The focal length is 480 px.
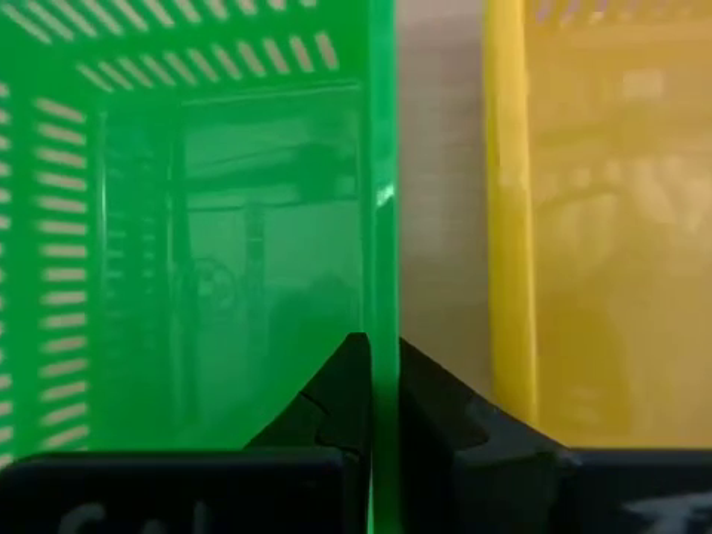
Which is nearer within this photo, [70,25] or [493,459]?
[493,459]

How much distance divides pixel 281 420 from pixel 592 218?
5.34 inches

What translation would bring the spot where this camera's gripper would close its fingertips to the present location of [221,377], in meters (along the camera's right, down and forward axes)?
(-0.050, 0.018, 0.054)

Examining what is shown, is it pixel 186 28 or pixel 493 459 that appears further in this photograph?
pixel 186 28

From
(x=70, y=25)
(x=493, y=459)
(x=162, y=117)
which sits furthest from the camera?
(x=162, y=117)

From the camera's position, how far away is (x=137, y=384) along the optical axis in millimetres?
173

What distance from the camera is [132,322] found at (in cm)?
17.4

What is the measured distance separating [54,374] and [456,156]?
0.16 metres

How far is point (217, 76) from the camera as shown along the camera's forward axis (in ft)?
0.53

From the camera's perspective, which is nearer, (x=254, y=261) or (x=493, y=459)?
(x=493, y=459)

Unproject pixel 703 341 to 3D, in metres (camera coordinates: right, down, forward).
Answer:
(0.110, 0.024, 0.157)

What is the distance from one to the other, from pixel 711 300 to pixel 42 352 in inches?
8.57

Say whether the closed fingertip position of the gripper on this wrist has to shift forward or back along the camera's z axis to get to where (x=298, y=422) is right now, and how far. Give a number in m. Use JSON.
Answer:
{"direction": "back", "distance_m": 0.045}

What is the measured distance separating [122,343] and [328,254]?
86 millimetres

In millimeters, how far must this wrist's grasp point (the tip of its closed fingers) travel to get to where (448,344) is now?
76

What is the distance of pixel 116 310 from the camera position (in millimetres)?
175

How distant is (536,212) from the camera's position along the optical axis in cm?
16.5

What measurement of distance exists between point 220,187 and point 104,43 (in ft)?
0.19

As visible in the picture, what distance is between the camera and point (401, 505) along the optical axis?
81 mm

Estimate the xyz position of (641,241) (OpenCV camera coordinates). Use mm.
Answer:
(92, -8, 160)

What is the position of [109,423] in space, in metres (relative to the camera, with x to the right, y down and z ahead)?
(-0.093, 0.059, 0.173)

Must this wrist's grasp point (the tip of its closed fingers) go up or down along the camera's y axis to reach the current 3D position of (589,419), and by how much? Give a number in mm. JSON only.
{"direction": "down", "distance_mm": 30}

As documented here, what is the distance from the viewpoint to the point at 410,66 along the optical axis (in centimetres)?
18.1

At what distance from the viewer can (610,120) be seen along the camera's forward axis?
0.531 feet

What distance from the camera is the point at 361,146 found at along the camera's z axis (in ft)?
0.53

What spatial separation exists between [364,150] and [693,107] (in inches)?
4.16

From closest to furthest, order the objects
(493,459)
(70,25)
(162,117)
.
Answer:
1. (493,459)
2. (70,25)
3. (162,117)
